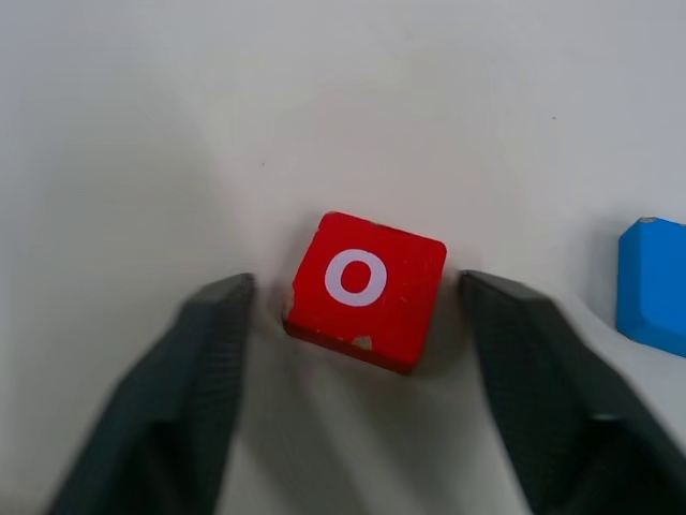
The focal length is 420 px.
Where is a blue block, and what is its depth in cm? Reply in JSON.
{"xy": [651, 281], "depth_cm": 9.6}
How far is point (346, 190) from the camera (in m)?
0.119
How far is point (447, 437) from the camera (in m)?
0.092
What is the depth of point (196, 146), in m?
0.124
